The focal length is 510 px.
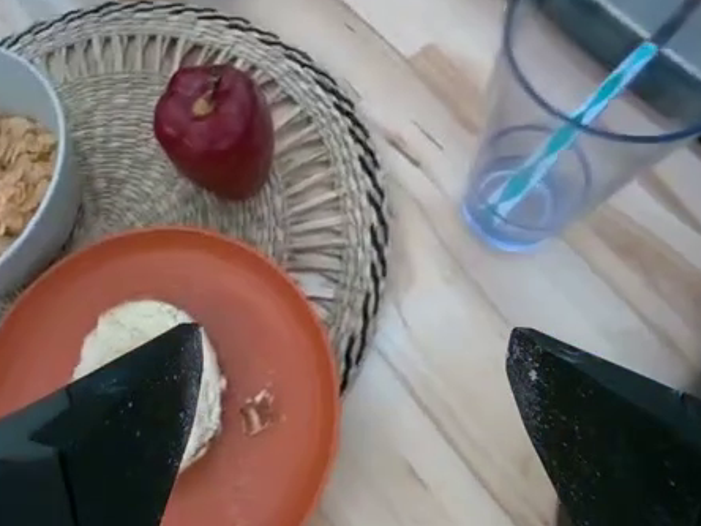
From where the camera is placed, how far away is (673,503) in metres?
0.067

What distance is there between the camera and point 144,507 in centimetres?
7.6

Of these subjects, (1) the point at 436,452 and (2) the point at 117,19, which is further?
(2) the point at 117,19

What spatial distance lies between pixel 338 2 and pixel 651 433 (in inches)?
15.41

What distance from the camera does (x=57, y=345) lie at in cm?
28.5

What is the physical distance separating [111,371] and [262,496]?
204 millimetres

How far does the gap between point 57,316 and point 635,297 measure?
33.5 cm

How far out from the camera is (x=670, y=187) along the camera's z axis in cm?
32.9

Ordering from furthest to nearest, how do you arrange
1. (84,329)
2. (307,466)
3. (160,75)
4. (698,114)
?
(160,75) → (84,329) → (307,466) → (698,114)

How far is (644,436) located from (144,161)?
341 mm

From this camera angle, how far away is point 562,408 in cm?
8.9

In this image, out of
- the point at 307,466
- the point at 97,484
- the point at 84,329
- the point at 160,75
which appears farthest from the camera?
the point at 160,75

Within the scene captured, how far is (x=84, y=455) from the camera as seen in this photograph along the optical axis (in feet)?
0.193

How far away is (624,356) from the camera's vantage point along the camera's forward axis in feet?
0.972

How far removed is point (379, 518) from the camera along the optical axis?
0.890 ft

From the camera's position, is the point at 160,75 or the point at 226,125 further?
the point at 160,75

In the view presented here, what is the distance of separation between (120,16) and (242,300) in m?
0.264

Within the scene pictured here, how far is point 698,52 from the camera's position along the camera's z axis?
0.657ft

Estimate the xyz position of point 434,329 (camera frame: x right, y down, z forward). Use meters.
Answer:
(0.049, 0.039, 0.304)

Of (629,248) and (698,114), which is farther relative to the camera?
(629,248)

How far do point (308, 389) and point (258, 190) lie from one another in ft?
0.425

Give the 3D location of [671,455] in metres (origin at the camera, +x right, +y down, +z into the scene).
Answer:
(0.040, 0.024, 0.067)

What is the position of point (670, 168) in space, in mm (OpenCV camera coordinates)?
(199, -59, 333)
